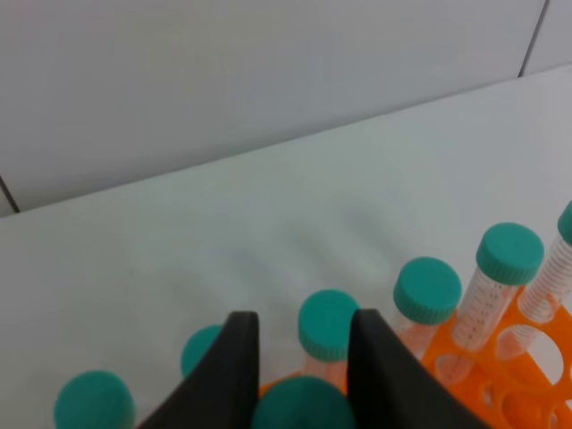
From where the picture was taken, the spot at pixel (81,172) is about 35.1 centimeters away.
The range from the camera to the test tube seen at (303,405) is 10.0 centimeters.
Along the camera's viewing axis, the spot at pixel (551,301) is 22.4 centimeters out.
